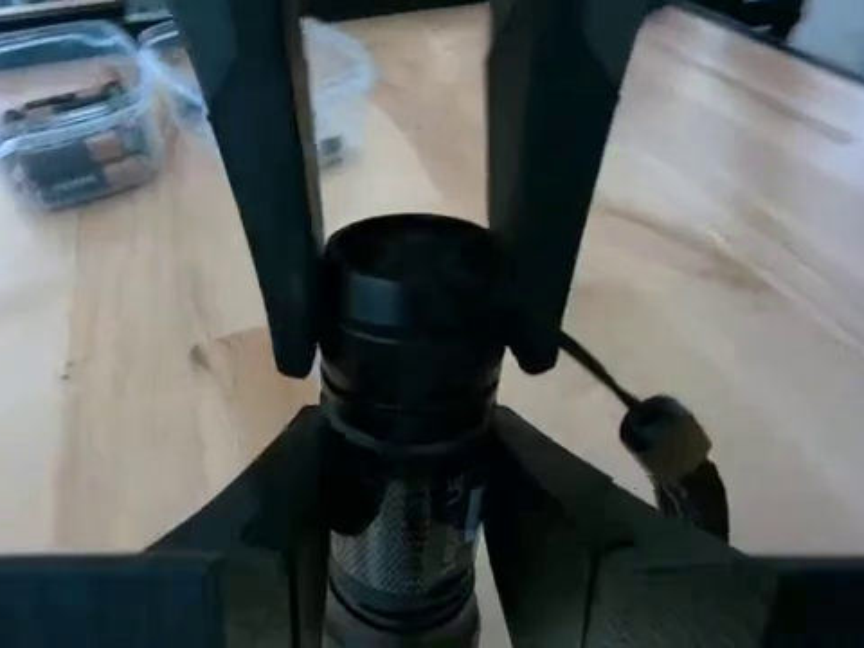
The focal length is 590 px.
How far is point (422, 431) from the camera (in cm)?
8.3
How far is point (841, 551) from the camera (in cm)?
15.7
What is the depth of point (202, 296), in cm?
24.6
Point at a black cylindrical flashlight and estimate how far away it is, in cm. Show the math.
Location: (414, 267)
Edges: (335, 430), (488, 430)
Size in the image = 488 - 335 = 153 px
True size ~ 2.3 cm
Distance from the camera = focal length * true size / size in the image = 590 * 2.3 / 153 = 8.9 cm
